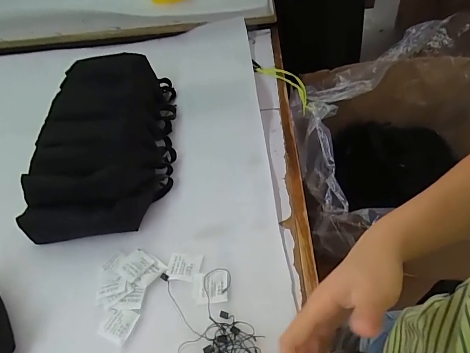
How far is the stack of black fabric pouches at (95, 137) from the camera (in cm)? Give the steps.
Edges: (98, 56), (98, 235)
Real size ≈ 30.6 cm
Apparent size = 235 - 56 = 179 px
Focal length ≈ 350 px
Distance from the camera = focal length × real size / apparent size = 350 × 30.6 / 179 = 59.8 cm
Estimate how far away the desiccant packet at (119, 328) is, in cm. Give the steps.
Edges: (132, 310), (114, 344)
Real size ≈ 4.4 cm
Apparent size = √((132 - 114)² + (344 - 310)²) = 38 px
Distance from the camera = focal length × real size / apparent size = 350 × 4.4 / 38 = 40.5 cm
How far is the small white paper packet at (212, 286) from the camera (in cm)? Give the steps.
Edges: (193, 286), (228, 286)
Real size ≈ 4.3 cm
Apparent size = 228 - 193 = 35 px
Distance from the camera = focal length × real size / apparent size = 350 × 4.3 / 35 = 43.0 cm
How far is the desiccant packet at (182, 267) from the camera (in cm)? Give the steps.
Edges: (167, 265), (201, 265)
Real size ≈ 4.4 cm
Apparent size = 201 - 167 = 34 px
Distance from the camera = focal length × real size / apparent size = 350 × 4.4 / 34 = 45.3 cm
